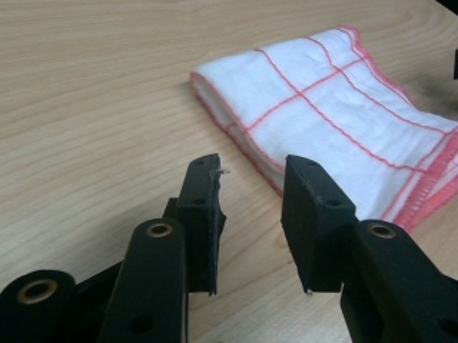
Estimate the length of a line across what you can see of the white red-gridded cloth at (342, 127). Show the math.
Actual span: about 14.0 cm
Edge pixels: (235, 55), (448, 199)
Span in the image = sqrt((448 - 235)^2 + (199 - 55)^2) = 257 px
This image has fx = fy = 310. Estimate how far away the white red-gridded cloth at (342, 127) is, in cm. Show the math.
Distance = focal length * actual span / span in the image = 310 * 14.0 / 257 = 16.9 cm
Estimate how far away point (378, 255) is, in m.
0.062
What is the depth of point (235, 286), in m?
0.130
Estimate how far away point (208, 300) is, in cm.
12.4
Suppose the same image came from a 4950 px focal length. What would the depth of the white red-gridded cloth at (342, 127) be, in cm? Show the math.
Distance = focal length * actual span / span in the image = 4950 * 14.0 / 257 = 269.6 cm
